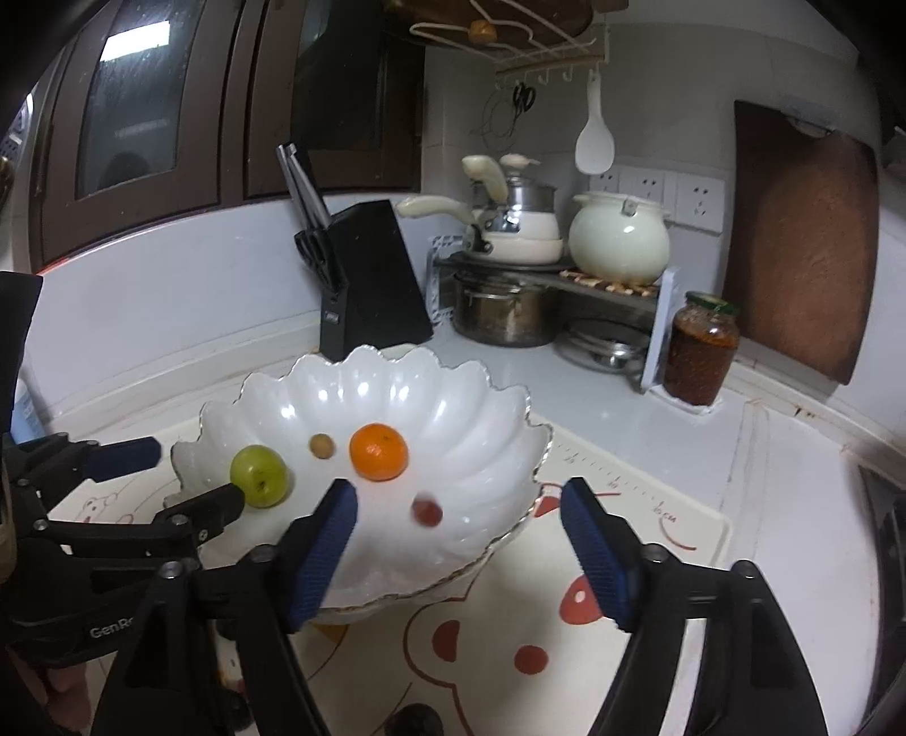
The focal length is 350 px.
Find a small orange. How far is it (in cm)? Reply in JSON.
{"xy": [379, 453], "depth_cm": 26.1}
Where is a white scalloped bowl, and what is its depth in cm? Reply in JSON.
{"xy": [476, 450], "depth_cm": 29.8}
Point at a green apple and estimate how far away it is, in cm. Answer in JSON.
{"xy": [259, 471], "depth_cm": 22.2}
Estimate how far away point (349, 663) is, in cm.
14.6
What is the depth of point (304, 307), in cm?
51.8
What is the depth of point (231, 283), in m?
0.42
